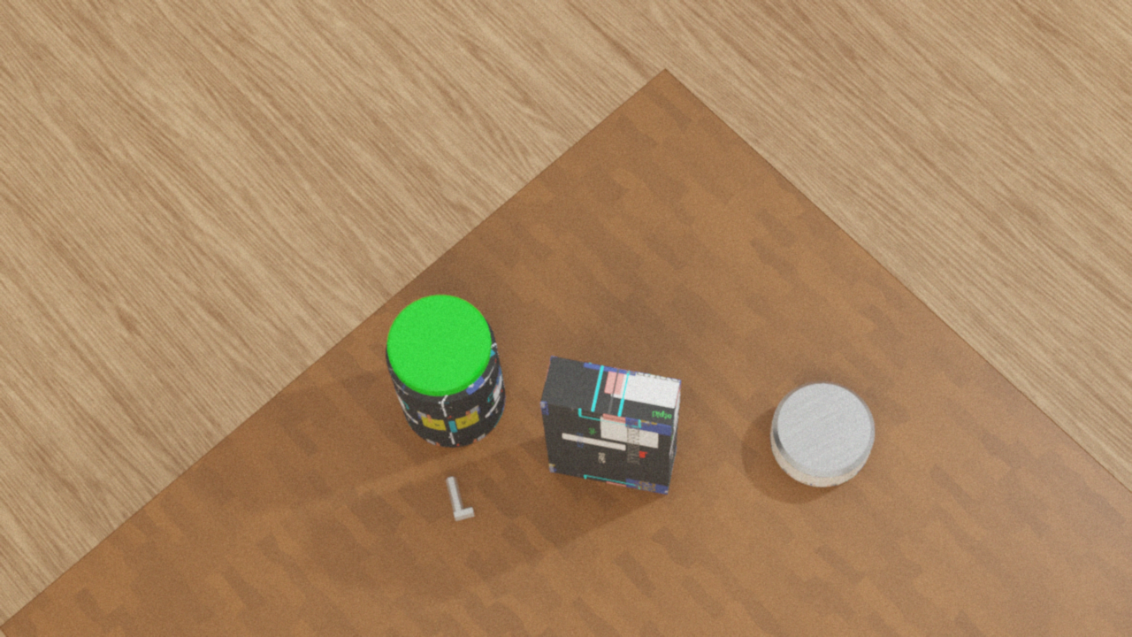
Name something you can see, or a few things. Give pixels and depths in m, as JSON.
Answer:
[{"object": "jar", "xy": [446, 371], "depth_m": 1.442}, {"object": "box", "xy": [610, 424], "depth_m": 1.402}]

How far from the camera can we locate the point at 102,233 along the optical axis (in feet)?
8.52

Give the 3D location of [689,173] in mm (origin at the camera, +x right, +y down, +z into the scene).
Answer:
(112, -131, 1655)

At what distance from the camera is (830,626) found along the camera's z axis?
1.50 meters

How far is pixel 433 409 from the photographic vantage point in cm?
146.8

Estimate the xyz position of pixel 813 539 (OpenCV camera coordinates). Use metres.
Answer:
(0.206, 0.184, 1.523)

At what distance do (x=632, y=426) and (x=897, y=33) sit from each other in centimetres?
143.9

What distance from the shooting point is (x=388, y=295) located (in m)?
2.54

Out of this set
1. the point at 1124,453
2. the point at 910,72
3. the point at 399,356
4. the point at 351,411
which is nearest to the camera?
the point at 399,356

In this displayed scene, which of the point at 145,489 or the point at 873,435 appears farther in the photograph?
the point at 145,489

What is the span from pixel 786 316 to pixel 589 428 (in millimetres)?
263

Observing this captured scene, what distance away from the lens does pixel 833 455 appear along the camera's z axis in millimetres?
1513

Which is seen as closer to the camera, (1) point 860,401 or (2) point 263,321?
(1) point 860,401

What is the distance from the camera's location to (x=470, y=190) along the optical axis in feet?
8.54

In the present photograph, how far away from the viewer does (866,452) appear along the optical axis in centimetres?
151.5

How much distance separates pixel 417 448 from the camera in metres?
1.56

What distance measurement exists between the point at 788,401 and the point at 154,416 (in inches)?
47.84

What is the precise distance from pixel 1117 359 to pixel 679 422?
111.4 cm
